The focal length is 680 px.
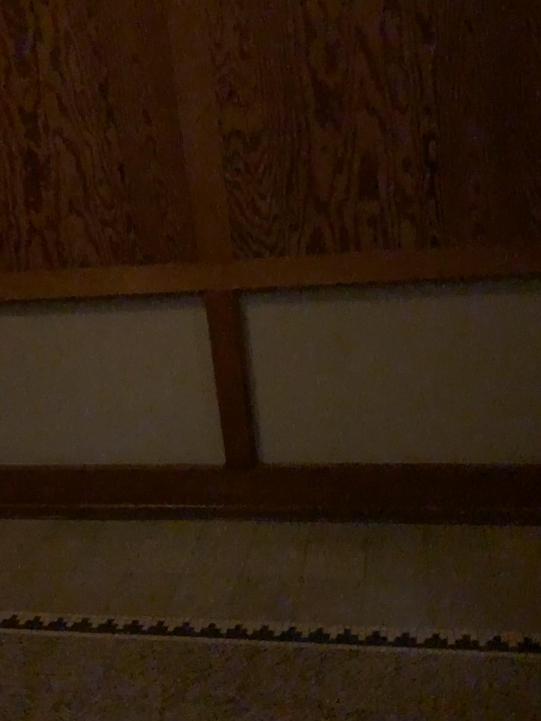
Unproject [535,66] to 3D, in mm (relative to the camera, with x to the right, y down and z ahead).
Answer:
(727, -805, 1880)

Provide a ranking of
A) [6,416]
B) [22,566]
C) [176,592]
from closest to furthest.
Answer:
1. [176,592]
2. [22,566]
3. [6,416]

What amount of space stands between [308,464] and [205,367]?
51 cm

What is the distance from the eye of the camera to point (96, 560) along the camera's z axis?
7.83 ft

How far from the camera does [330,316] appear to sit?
2.27m

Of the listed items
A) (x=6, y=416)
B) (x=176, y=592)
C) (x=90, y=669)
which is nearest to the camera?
(x=90, y=669)

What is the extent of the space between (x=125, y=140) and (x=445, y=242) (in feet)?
3.43

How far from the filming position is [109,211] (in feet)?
7.33

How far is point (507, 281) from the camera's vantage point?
2127mm

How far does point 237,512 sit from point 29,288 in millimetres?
1103

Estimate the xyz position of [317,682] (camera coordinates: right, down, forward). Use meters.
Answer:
(0.12, 0.85, 1.80)

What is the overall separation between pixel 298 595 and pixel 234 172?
1.33 metres

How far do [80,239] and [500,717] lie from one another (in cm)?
185

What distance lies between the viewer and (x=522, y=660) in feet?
5.92

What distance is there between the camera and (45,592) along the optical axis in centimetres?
223

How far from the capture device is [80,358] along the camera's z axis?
2.48 m

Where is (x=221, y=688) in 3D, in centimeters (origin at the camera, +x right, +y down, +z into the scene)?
(-13, 87, 180)

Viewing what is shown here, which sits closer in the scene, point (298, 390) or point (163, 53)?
point (163, 53)

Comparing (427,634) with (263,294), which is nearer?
(427,634)

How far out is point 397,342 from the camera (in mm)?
2264

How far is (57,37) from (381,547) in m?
1.93

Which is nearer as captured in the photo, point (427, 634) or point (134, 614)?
point (427, 634)

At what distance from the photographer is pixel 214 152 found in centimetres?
211
